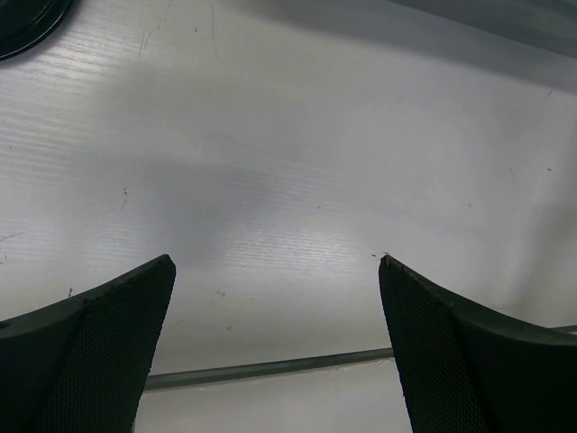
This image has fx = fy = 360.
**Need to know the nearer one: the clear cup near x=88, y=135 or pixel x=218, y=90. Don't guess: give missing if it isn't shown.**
missing

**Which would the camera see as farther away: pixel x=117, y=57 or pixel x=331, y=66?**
Pixel x=331, y=66.

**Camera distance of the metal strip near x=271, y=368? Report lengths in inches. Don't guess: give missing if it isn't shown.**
About 14.7 inches.

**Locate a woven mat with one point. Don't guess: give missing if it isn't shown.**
missing

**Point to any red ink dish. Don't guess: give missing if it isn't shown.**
missing

